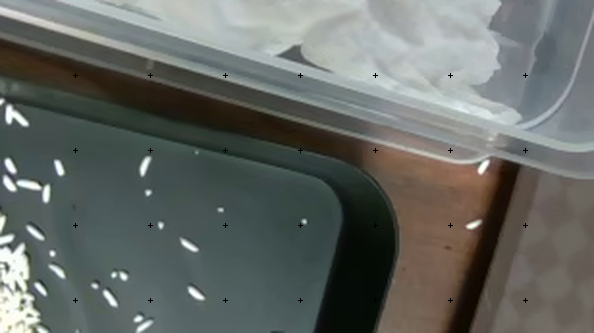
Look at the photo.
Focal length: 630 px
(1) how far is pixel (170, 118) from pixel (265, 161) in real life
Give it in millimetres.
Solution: 33 millimetres
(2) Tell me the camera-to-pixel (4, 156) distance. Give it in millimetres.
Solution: 208 millimetres
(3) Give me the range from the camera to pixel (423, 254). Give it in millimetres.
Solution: 227 millimetres
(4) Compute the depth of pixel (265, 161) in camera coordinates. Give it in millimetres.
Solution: 216 millimetres
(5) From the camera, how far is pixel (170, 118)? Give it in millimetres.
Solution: 212 millimetres
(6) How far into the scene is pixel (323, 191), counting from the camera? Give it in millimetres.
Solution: 219 millimetres
